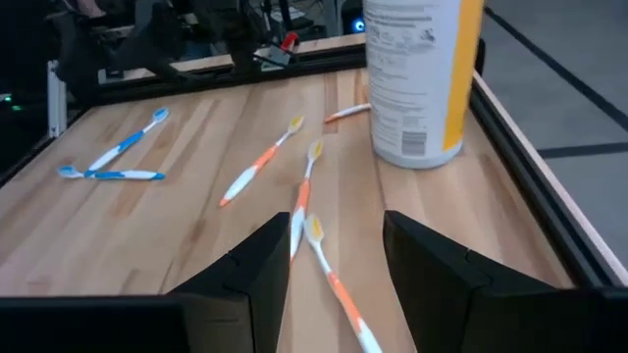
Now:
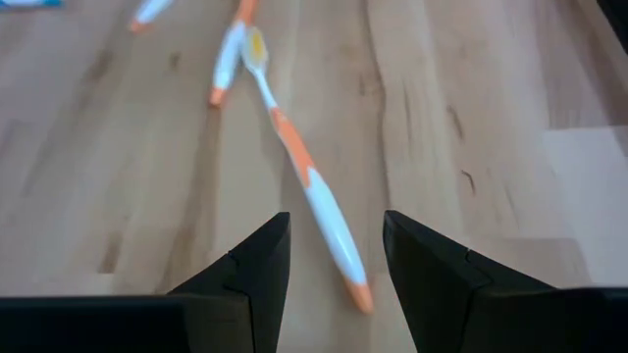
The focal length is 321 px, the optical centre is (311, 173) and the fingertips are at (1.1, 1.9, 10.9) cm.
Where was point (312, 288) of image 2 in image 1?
out of view
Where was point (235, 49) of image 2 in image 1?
[300, 228]
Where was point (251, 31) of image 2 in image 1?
[310, 217]
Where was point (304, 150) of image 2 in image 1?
[352, 304]
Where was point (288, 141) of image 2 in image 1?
[343, 299]
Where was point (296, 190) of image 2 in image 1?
[349, 334]
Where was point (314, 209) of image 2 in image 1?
[363, 347]
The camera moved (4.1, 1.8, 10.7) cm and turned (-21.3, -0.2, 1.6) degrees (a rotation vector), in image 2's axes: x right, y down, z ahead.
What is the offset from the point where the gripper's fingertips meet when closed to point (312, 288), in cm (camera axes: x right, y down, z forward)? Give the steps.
Same point in image 1: out of view, so can't triangulate
Depth: about 14.9 cm
Right of the camera = (x - centre x) * depth / focal length = (312 - 311) * 14.9 / 321 = 0.0 cm
Down from the camera = (y - centre y) * depth / focal length = (288 - 173) * 14.9 / 321 = 5.3 cm
From the fingertips = (right, down, depth) - fingertips = (0.0, 5.3, 14.9) - (1.1, 1.9, 10.9) = (-1.1, 3.4, 4.0) cm
Would the fingertips close on that exact spot? no
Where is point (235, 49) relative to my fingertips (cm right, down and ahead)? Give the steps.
Same point in image 1: (300, 228)
Lens distortion: small
Without the rotation = (300, 228) rotated by (21.3, 0.2, -1.6) degrees = (301, 108)
Disparity in x = 301 - 235 = 66 px
Pixels from centre = 301 - 311 = -10 px
Depth = (focal length * move right - pixels from centre * move ahead) / disparity = (321 * 4.1 - (-10) * 10.7) / 66 = (1316.1 - (-107)) / 66 = 1423.1 / 66 = 21.6 cm
Right of the camera = (x - centre x) * depth / focal length = (235 - 311) * 21.6 / 321 = -5.1 cm
Down from the camera = (y - centre y) * depth / focal length = (49 - 173) * 21.6 / 321 = -8.3 cm
From the fingertips = (right, down, depth) - fingertips = (-5.1, -8.3, 21.6) - (1.1, 1.9, 10.9) = (-6.2, -10.2, 10.7) cm
Would the fingertips close on that exact spot? no
